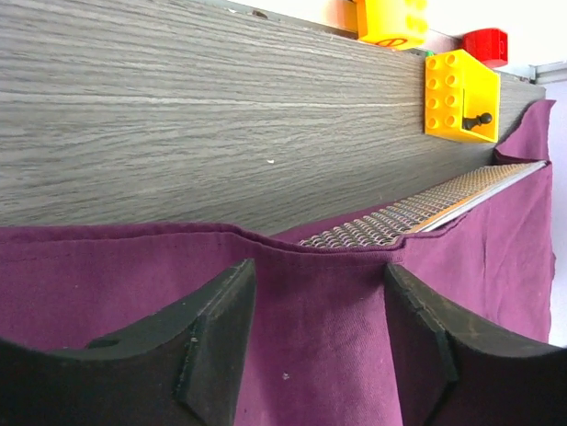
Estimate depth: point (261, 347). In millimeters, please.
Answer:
About 161 mm
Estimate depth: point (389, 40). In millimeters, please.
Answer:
About 268 mm
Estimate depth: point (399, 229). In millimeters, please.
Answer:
About 188 mm
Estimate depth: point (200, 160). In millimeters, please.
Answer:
About 173 mm
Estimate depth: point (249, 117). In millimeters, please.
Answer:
About 190 mm
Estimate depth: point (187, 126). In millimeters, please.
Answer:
About 168 mm
